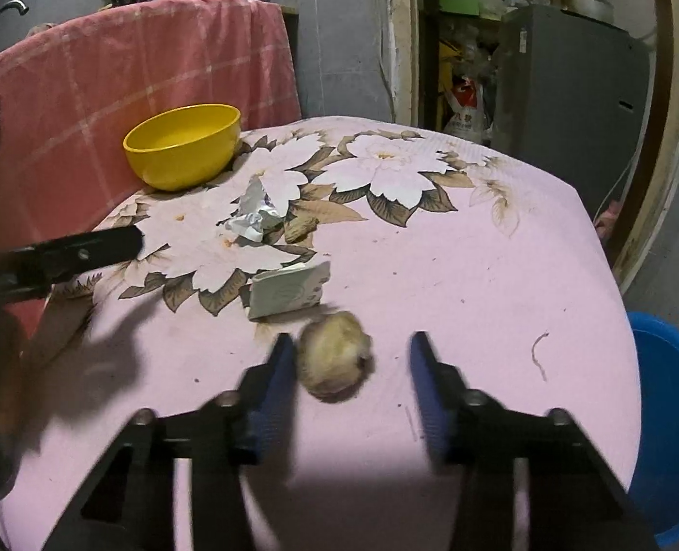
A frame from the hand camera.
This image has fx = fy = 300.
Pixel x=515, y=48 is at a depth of 679 millimeters.
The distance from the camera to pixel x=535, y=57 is 560 millimeters.
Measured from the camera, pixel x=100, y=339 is 130 millimeters away.
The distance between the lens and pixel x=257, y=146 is 312 millimeters.
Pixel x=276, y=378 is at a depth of 90 millimeters.
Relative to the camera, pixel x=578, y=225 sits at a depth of 168 millimeters.
